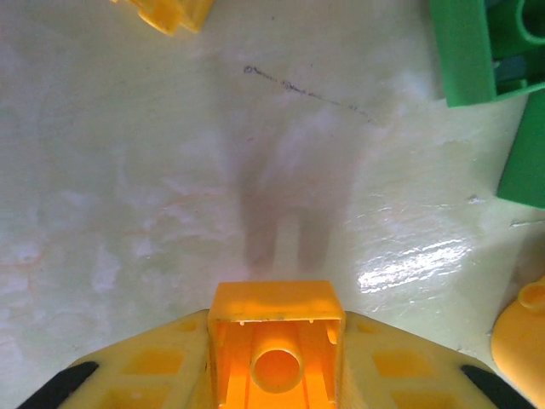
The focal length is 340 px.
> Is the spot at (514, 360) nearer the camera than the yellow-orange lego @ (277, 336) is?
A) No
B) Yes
A) No
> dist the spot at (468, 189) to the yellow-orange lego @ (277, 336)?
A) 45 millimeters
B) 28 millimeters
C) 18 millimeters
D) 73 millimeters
D) 73 millimeters
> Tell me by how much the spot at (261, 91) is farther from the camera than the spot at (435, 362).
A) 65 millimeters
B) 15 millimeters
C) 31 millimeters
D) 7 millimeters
C) 31 millimeters
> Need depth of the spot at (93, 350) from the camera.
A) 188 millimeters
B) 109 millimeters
B) 109 millimeters
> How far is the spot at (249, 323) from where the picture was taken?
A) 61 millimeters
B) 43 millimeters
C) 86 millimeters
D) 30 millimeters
C) 86 millimeters
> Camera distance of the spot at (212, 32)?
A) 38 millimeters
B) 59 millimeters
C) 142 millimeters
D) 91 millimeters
D) 91 millimeters
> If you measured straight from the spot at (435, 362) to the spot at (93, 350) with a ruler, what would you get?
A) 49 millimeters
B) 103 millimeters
B) 103 millimeters
